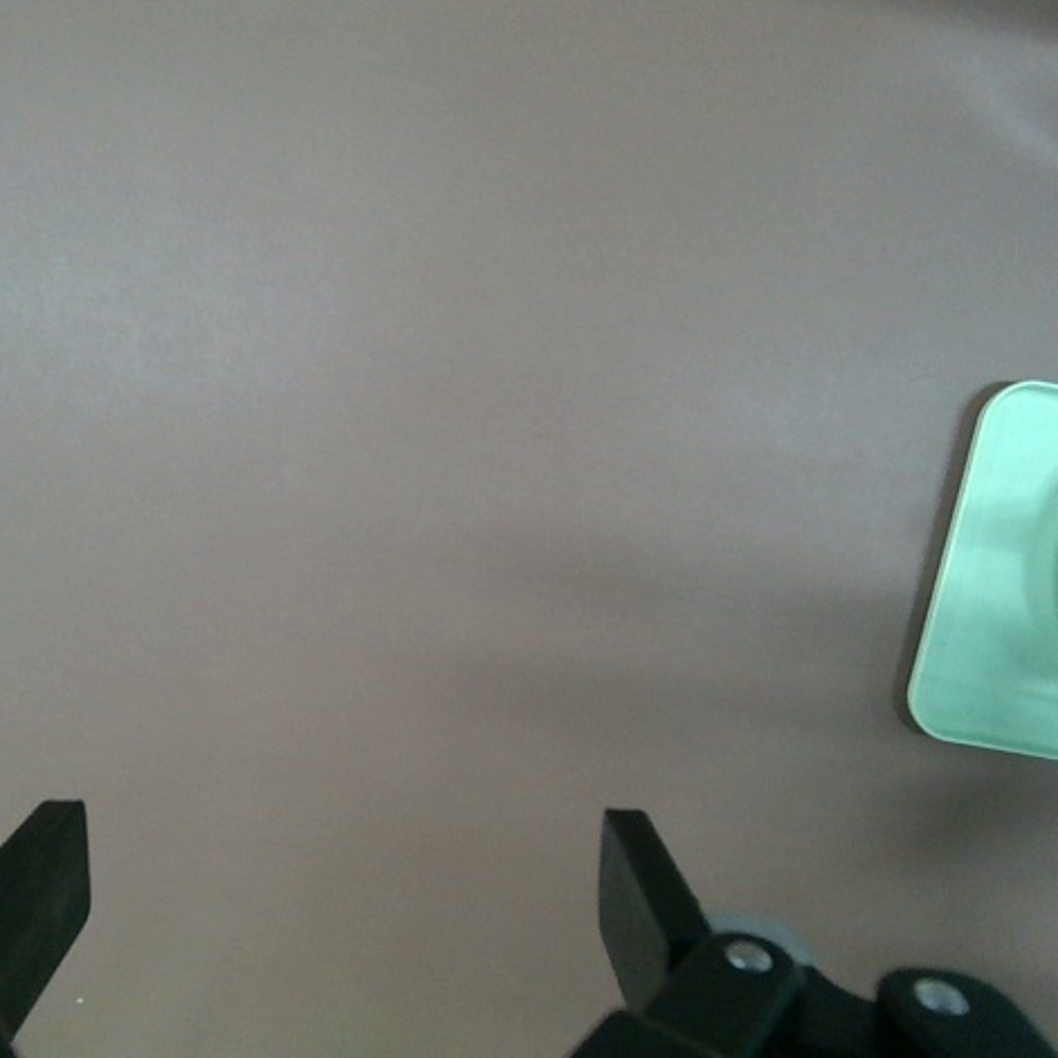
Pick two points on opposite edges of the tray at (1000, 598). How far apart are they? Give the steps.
True size ≈ 27.0 cm
Edges: (1008, 385), (1008, 751)
Apparent size = 751 - 385 = 366 px
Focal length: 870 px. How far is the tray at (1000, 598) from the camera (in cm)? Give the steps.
Distance = focal length × true size / apparent size = 870 × 27.0 / 366 = 64.2 cm
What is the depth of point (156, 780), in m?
0.64
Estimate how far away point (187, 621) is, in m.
0.62
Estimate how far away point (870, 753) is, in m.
0.64
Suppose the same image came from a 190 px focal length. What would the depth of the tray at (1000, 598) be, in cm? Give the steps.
Distance = focal length × true size / apparent size = 190 × 27.0 / 366 = 14.0 cm
